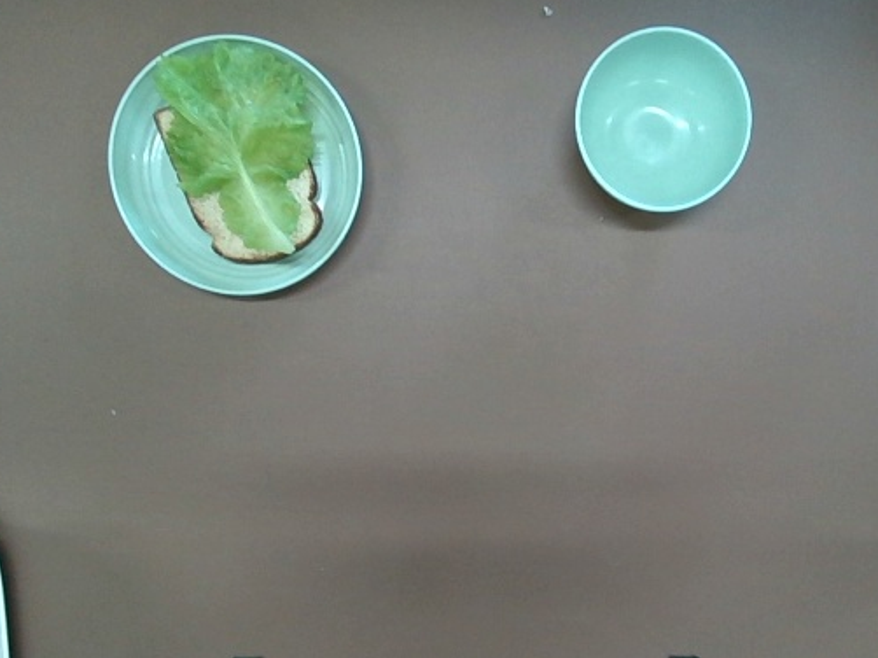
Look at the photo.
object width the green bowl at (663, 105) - 13 cm
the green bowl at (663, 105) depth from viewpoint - 54 cm
